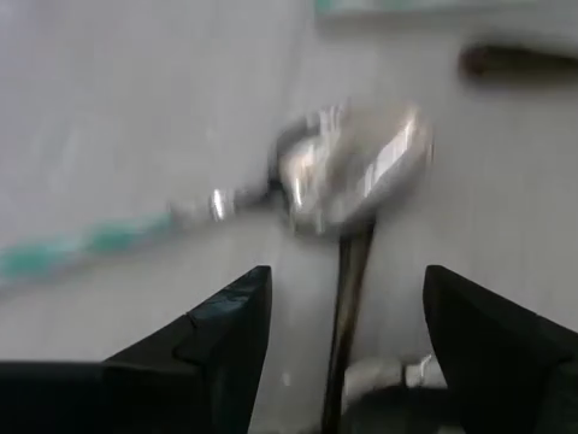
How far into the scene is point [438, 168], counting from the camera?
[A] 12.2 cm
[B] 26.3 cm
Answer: A
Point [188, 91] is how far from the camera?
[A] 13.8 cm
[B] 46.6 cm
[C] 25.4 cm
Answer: A
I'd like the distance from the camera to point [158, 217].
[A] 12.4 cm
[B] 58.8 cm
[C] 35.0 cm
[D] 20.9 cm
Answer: A
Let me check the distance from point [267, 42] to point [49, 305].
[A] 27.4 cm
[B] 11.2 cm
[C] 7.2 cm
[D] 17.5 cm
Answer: B
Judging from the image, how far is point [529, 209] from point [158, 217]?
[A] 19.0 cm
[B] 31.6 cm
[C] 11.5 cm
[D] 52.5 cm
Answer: C
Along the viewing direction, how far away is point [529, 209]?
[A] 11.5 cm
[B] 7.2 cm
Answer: A
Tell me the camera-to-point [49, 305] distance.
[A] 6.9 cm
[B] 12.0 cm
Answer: B
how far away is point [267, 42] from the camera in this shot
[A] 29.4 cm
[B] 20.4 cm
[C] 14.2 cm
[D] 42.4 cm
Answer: C
